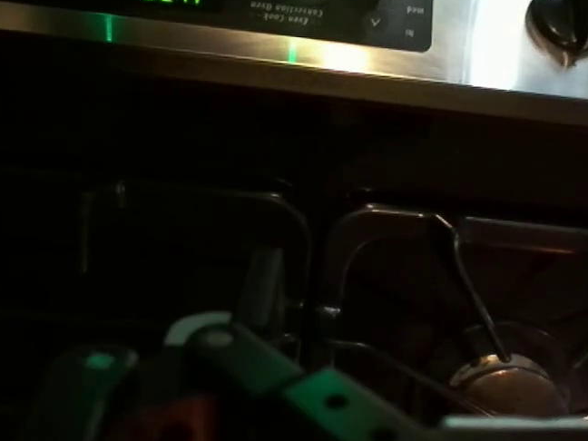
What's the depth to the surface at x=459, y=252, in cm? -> 34.4 cm
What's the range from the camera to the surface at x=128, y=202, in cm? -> 33.4 cm
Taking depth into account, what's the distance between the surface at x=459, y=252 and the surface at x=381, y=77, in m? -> 0.100 m
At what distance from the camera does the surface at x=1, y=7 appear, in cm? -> 31.1 cm
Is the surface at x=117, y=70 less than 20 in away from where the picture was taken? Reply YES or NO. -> YES
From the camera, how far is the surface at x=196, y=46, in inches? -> 12.3 in
